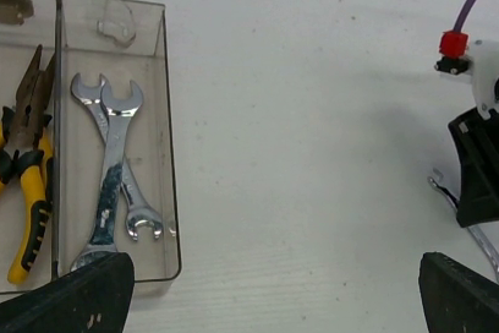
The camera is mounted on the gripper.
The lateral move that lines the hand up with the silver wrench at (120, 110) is 139 millimeters to the left.
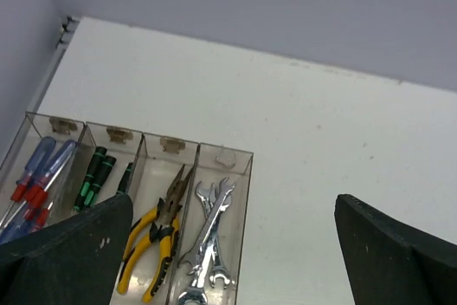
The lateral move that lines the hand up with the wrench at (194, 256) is 63 millimeters to the left.
